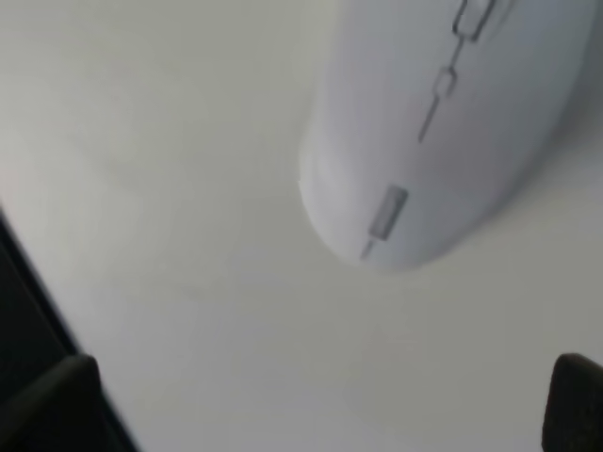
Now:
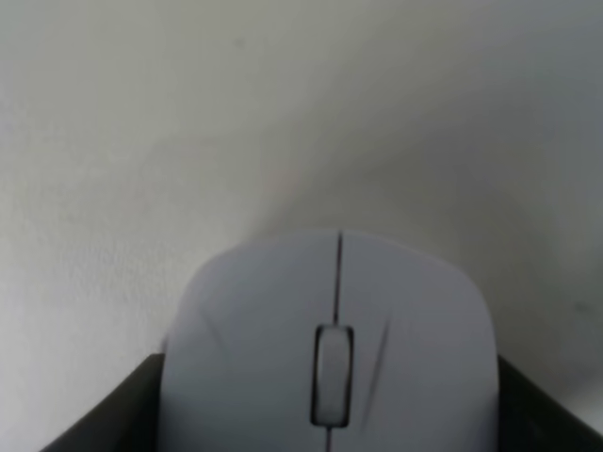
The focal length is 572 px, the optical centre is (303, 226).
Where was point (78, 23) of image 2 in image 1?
out of view
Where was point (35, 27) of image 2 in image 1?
out of view
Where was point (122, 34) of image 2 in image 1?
out of view
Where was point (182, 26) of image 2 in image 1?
out of view
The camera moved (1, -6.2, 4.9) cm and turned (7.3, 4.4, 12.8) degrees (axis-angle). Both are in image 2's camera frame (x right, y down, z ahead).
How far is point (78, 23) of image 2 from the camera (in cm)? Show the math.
Same point in image 1: out of view, so can't triangulate
Estimated depth ≈ 12.8 cm
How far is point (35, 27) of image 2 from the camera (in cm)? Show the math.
Same point in image 1: out of view, so can't triangulate
Estimated depth ≈ 12.9 cm
